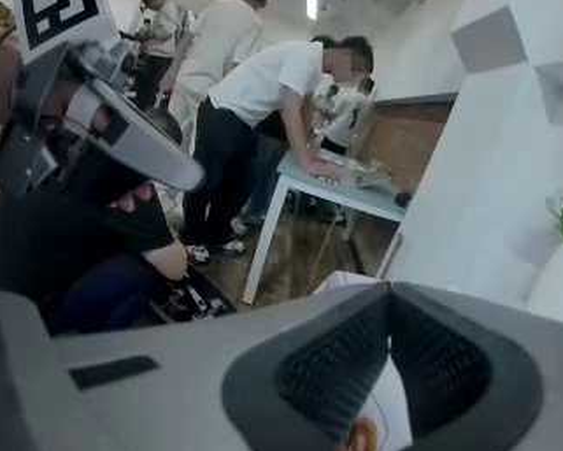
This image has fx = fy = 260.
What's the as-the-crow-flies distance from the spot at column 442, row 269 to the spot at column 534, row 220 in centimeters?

Around 35 centimeters

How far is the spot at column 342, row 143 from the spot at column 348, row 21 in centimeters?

Around 319 centimeters

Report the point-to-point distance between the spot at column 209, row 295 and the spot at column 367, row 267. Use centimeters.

Around 115 centimeters

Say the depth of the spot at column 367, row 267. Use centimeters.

Around 196 centimeters

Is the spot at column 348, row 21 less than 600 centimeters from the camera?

Yes

